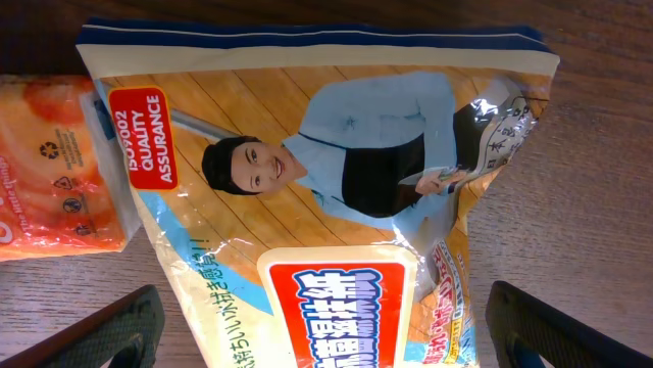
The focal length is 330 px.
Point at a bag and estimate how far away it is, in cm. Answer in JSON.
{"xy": [68, 215], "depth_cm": 9.8}
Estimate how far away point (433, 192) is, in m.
0.099
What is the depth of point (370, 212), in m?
0.093
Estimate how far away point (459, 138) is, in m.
0.092
